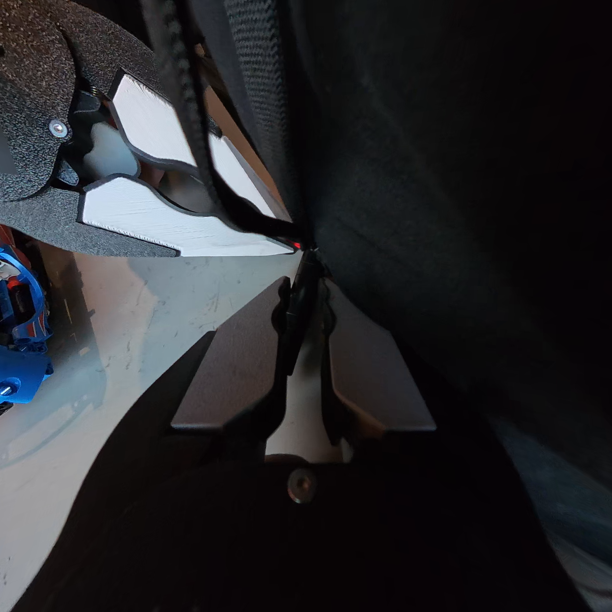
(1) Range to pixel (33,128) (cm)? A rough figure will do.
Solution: It's 10cm away.
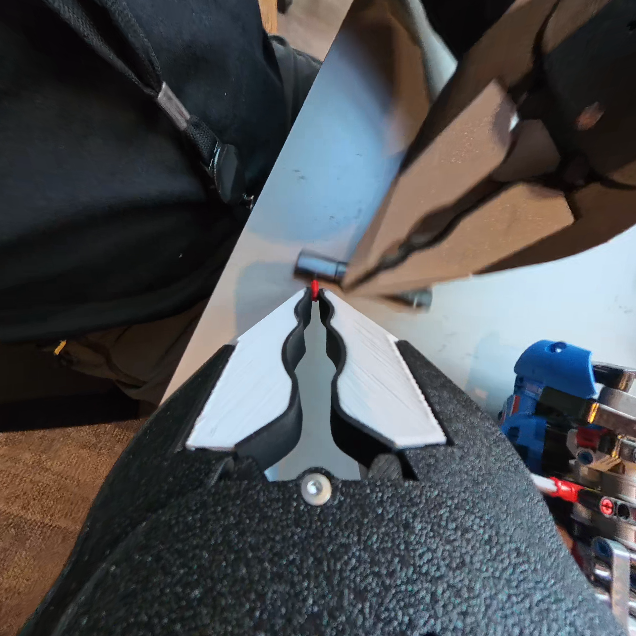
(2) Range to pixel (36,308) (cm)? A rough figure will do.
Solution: It's 13cm away.
